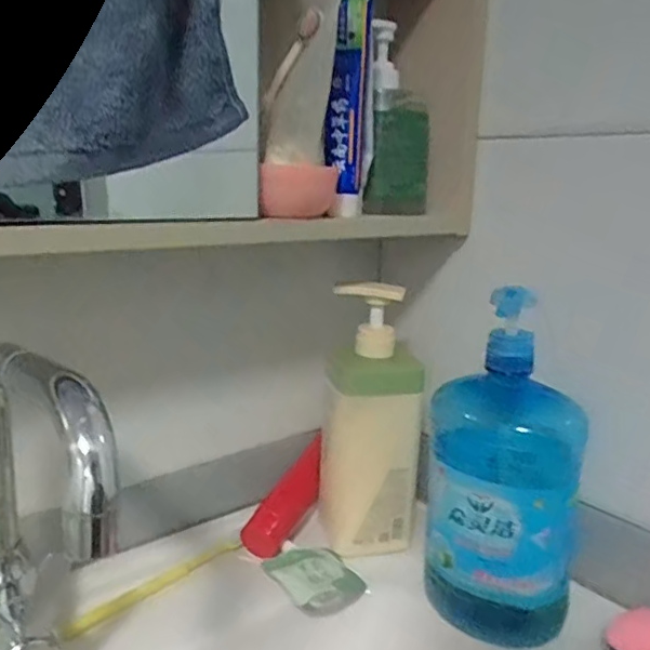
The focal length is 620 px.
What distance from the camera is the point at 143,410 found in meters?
0.56

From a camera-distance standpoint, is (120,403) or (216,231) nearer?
(216,231)

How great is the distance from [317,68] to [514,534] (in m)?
0.35

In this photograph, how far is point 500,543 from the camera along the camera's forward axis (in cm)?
44.0

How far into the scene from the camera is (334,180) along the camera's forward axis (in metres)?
0.47

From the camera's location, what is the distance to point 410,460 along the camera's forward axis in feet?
1.78

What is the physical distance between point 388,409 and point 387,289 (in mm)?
103

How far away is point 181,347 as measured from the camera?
559 mm

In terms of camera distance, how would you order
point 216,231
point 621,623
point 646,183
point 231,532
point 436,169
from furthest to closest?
1. point 436,169
2. point 231,532
3. point 646,183
4. point 621,623
5. point 216,231

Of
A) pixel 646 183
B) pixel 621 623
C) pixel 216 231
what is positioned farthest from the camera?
pixel 646 183

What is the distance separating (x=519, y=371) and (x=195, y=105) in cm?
28.2

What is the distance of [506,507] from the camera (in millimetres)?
431

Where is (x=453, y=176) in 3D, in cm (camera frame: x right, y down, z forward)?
(12.9, -14.9, 62.2)

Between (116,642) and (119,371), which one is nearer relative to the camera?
(116,642)

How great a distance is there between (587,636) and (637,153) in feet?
1.22

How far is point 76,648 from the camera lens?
1.512 ft

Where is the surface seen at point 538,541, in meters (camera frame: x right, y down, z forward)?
(0.148, 0.150, 0.428)

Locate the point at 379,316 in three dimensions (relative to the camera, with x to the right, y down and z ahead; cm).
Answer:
(4.8, -0.8, 54.8)

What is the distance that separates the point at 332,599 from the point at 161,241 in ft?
1.04

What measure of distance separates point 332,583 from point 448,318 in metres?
0.39

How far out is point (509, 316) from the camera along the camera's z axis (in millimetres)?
448

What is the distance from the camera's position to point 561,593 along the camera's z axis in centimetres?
44.8
